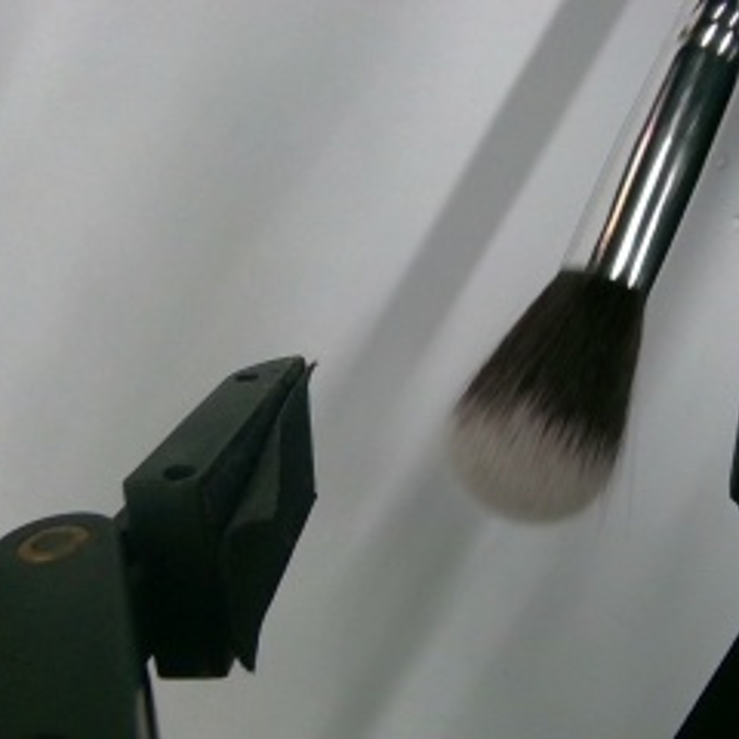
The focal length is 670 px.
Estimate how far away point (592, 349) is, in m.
0.159
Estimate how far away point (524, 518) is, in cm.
16.5
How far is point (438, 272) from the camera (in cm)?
15.6
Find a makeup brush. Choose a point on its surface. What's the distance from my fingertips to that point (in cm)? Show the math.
Where the fingertips would meet: at (519, 414), depth ≈ 11.4 cm
Makeup brush: at (540, 411), depth ≈ 16.1 cm
Ahead = object depth - fingertip depth = 16.1 - 11.4 = 4.7 cm
Right of the fingertips ≈ 0.9 cm
Down from the fingertips ≈ 0.2 cm
Total distance = √(ahead² + right² + down²) = √(4.7² + 0.9² + 0.2²) = 4.8 cm
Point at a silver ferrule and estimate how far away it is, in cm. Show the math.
Position in the image: (654, 167)
Edge pixels: (635, 117), (708, 149)
Span in pixels = √((708 - 635)² + (149 - 117)²) = 80 px
Actual span ≈ 1.9 cm
Distance from the camera = focal length · actual span / span in pixels = 670 · 1.9 / 80 = 15.9 cm
